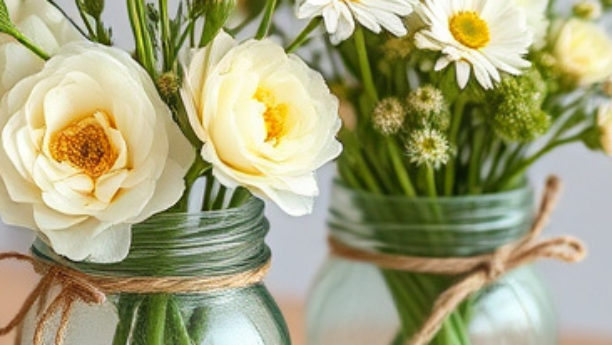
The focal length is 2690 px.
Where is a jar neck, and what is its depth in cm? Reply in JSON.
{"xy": [186, 245], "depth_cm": 96.5}
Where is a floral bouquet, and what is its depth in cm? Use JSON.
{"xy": [136, 223], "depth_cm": 96.1}
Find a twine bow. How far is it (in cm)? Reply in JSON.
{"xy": [457, 297], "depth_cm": 104.4}
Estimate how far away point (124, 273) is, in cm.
96.6
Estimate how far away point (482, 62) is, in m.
0.976
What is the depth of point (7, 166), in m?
0.936
